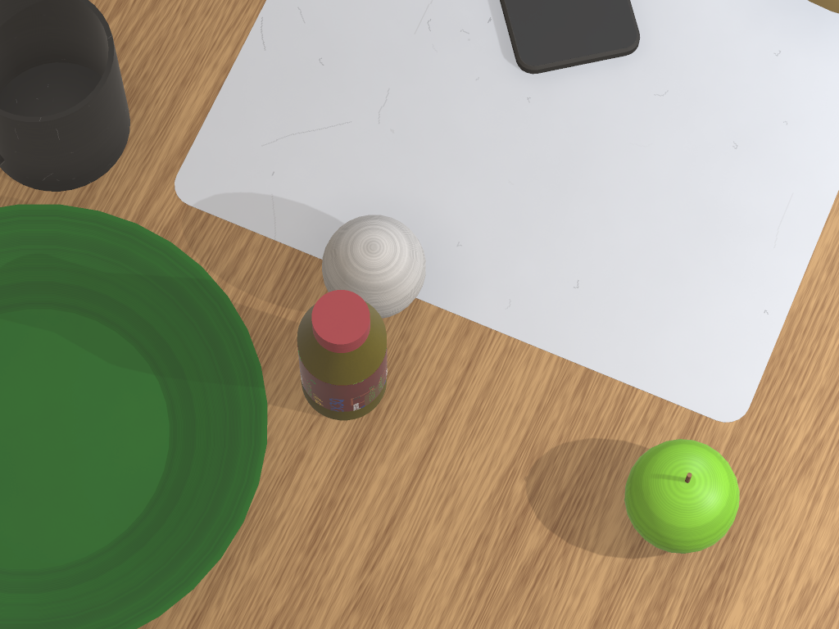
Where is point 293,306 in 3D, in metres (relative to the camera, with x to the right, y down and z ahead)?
(-0.070, -0.004, 1.442)

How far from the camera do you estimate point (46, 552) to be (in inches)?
54.59

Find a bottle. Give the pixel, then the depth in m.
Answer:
(342, 355), 1.345 m

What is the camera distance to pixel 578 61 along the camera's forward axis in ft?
4.887

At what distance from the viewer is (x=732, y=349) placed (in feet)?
4.708

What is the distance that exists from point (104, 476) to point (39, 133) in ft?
0.614

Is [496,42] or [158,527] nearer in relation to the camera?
[158,527]

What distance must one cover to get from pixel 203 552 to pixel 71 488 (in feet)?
0.280

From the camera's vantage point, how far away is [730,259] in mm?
1454

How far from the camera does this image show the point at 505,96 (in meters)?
1.489

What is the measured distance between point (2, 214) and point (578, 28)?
344 mm

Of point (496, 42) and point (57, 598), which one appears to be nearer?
point (57, 598)

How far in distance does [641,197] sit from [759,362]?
0.381ft

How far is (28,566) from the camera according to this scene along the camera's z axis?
1384 millimetres

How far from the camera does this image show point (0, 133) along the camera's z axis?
1407 mm

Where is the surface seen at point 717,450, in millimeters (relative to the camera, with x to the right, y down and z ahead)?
(161, 74, 1414)

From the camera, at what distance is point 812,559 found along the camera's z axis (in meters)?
1.393
